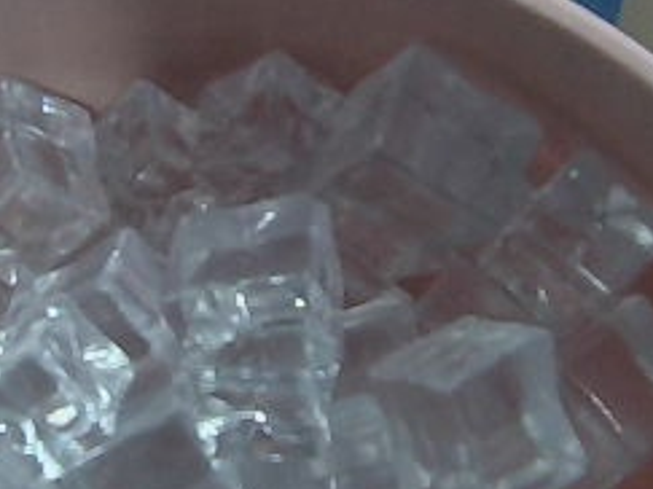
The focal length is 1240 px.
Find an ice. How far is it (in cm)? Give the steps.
Location: (471, 390)
Endpoints: (408, 446), (556, 391)
Apparent span = sqrt((556 - 408)**2 + (446 - 391)**2) = 158 px
Actual span ~ 2.4 cm
Distance from the camera = focal length * actual span / apparent span = 1240 * 2.4 / 158 = 18.8 cm
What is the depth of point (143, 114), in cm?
20.1
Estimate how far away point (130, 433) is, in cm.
18.0
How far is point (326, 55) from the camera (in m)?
0.184
